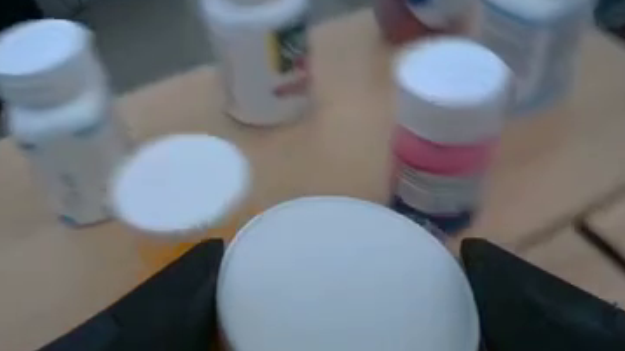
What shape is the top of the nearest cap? The top of the nearest cap is round.
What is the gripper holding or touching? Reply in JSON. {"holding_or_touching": "white-capped bottle"}
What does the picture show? A gripper's dark fingers are around a white-capped bottle, with several other white-capped bottles standing on a light brown surface.
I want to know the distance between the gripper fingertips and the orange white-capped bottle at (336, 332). about 2.2 cm
